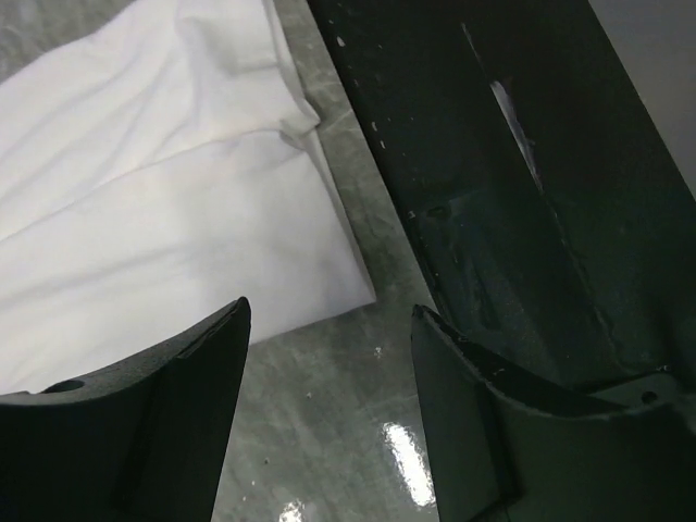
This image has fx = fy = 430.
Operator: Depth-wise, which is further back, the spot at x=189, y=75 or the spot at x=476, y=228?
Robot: spot at x=189, y=75
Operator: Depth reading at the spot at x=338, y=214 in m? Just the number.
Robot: 0.228
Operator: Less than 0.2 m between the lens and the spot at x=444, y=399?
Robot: Yes.
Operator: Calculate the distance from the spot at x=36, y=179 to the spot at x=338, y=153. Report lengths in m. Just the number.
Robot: 0.204
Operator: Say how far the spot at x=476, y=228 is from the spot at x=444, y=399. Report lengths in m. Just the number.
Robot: 0.127
